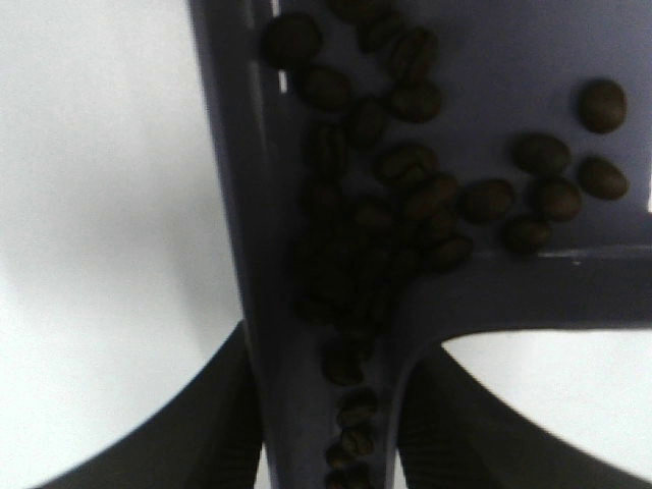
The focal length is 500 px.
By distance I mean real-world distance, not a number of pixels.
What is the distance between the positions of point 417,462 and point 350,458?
0.182 ft

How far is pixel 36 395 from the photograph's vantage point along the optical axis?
0.469 ft

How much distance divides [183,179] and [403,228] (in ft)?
0.173

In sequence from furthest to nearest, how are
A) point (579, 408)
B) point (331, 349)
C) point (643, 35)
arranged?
point (579, 408) → point (331, 349) → point (643, 35)

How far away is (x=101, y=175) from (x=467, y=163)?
3.27 inches

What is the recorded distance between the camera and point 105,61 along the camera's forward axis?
107mm

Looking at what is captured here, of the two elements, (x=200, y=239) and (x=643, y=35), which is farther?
(x=200, y=239)

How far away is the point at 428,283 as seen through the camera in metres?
0.115

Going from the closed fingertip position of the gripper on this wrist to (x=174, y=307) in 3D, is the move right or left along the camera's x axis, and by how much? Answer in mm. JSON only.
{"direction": "left", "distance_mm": 40}

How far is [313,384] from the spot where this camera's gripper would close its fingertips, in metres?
0.018

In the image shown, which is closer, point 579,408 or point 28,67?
point 28,67

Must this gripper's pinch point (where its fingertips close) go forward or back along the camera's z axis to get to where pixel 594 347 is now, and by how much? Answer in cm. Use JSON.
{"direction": "forward", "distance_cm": 2.8}

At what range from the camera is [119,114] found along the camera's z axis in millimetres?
112

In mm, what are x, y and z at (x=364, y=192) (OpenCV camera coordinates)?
(9, -7, 111)

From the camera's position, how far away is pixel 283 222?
0.373 ft

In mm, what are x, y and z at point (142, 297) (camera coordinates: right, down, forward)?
(-48, 20, 132)

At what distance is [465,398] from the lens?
0.269ft

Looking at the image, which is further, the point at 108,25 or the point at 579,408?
the point at 579,408

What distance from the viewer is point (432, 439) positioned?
0.083 m

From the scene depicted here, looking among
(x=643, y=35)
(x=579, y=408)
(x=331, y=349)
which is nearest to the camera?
(x=643, y=35)

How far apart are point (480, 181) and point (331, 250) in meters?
0.036

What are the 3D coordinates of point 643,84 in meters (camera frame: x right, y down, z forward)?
(0.065, -0.028, 0.104)

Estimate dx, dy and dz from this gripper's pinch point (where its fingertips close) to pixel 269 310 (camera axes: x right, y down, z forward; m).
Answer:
(-0.013, -0.011, -0.001)

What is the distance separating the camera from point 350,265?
4.48 inches

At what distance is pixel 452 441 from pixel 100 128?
95 millimetres

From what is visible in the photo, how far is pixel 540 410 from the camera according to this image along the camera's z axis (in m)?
0.158

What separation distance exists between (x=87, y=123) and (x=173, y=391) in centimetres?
7.9
